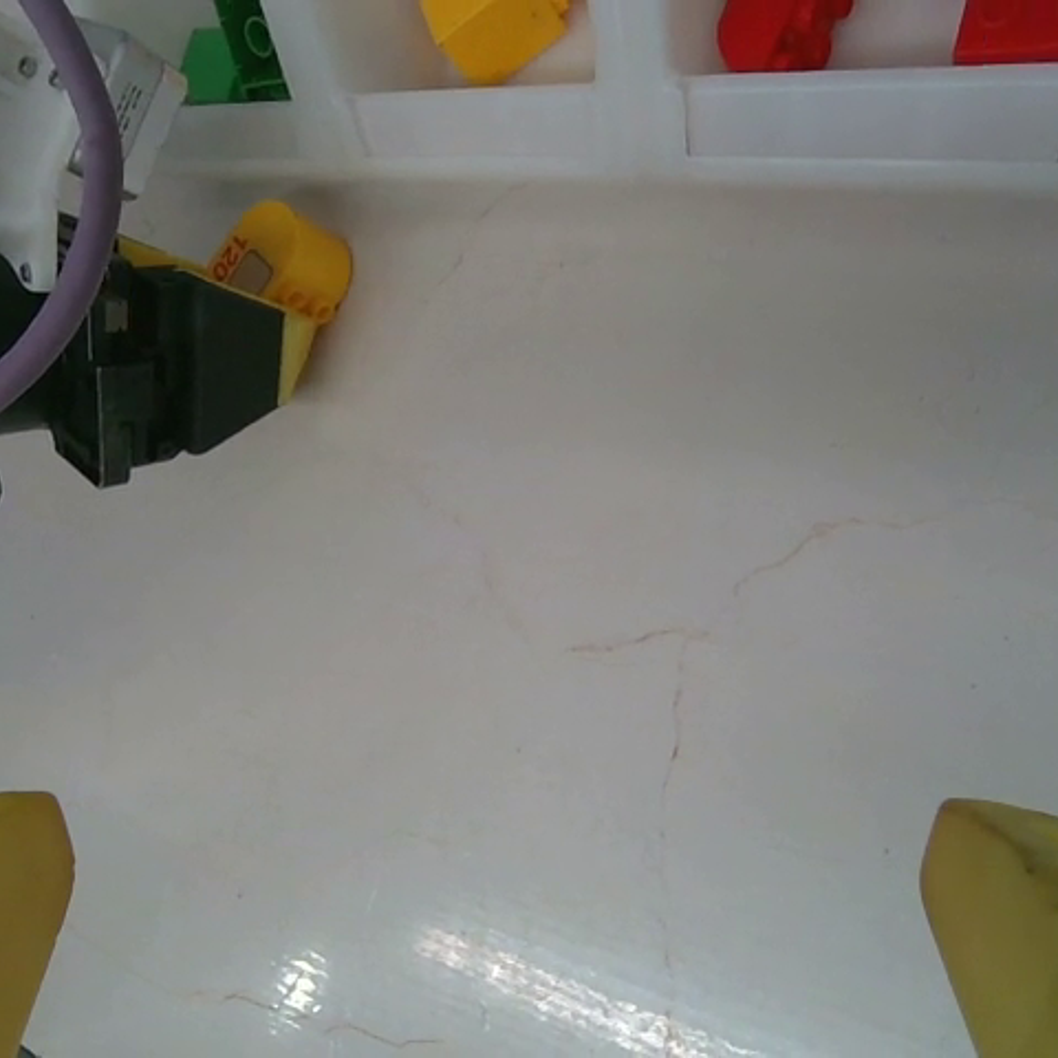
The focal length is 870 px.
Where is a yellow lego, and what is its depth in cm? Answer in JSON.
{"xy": [492, 38], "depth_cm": 29.8}
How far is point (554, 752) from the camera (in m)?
0.271
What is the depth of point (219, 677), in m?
0.350
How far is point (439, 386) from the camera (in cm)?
31.5
